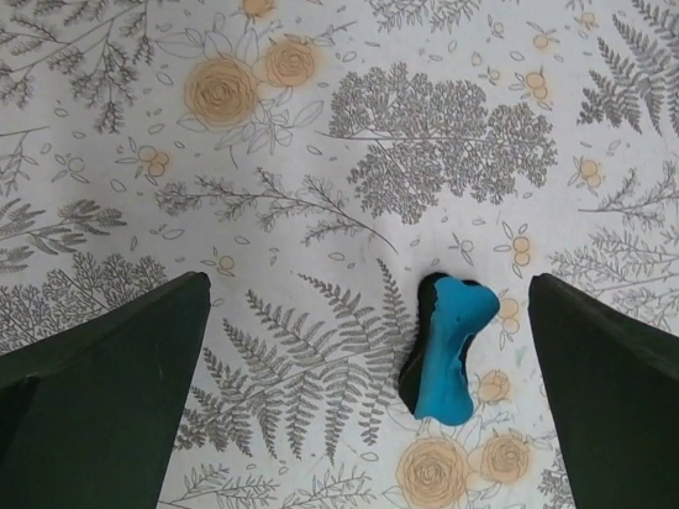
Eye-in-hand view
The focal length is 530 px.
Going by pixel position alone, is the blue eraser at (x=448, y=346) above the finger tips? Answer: No.
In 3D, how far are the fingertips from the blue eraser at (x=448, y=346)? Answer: The Euclidean distance from the gripper fingertips to the blue eraser at (x=448, y=346) is 5.2 inches.
